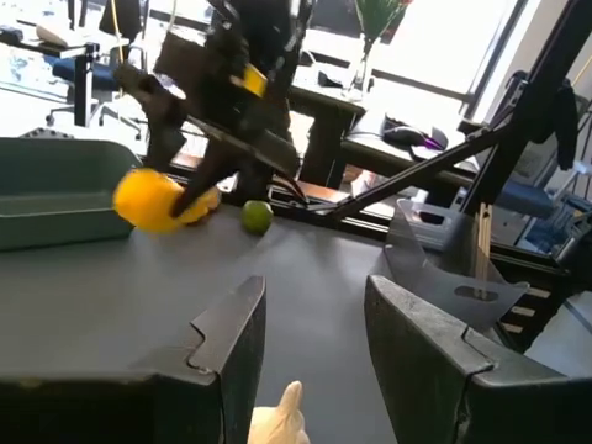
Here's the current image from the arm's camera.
Looking through the camera, the spot at (237,349) is about 0.068 metres away.
Of the two, the spot at (331,365) and the spot at (385,358), the farther is the spot at (331,365).
In this image, the depth of the spot at (422,41) is roughly 3.360 metres.
Of the spot at (6,276) and the spot at (80,382), the one in front from the camera's view is the spot at (80,382).
The camera is separated from the spot at (227,368) by 0.062 metres.
The Euclidean distance from the spot at (237,349) to the spot at (422,41) measures 3.777 metres.
